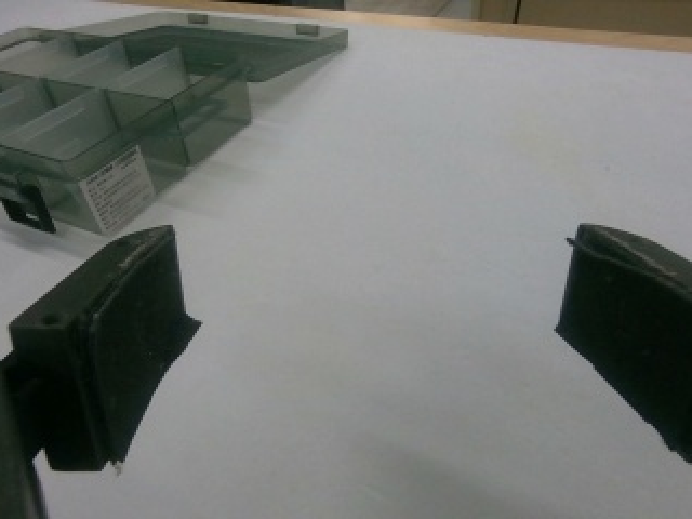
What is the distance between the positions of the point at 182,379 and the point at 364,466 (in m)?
0.069

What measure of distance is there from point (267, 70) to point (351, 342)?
0.851 ft

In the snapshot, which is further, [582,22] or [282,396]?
[582,22]

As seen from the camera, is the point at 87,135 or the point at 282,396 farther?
the point at 87,135

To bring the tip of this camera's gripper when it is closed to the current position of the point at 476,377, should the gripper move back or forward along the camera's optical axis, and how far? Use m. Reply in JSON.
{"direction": "forward", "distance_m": 0.044}

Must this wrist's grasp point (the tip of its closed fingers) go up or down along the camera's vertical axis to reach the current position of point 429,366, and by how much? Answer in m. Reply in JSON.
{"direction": "down", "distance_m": 0.030}

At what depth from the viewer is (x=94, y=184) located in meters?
0.198

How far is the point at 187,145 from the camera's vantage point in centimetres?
24.8

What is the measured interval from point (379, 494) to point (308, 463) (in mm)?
22

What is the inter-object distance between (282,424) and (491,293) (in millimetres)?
93

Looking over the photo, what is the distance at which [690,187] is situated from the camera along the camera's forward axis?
0.224 meters

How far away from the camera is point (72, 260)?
210 millimetres

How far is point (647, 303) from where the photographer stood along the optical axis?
78 millimetres

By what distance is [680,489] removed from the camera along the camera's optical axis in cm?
12.7

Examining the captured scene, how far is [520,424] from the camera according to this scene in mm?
143

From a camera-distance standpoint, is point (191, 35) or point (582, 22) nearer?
point (191, 35)

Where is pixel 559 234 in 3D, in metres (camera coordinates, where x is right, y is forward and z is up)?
(0.092, 0.205, 0.011)

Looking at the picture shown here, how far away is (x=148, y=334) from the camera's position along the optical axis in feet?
0.272

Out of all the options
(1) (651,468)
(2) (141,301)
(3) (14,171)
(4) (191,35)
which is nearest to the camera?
(2) (141,301)

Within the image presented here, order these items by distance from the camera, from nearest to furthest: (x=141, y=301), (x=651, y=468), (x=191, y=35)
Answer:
(x=141, y=301) → (x=651, y=468) → (x=191, y=35)

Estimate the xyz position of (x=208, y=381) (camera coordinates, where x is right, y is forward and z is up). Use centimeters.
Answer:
(-4.7, 16.1, -4.2)

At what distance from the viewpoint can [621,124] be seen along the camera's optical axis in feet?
0.888

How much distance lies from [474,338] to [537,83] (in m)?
0.225

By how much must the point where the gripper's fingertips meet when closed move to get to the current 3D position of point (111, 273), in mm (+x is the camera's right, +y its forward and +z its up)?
(-45, -37, 4)

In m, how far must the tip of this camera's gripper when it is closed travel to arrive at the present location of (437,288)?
0.080

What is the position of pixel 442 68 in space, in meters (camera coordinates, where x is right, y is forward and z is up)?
(0.071, 0.345, 0.141)

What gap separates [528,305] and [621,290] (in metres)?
0.096
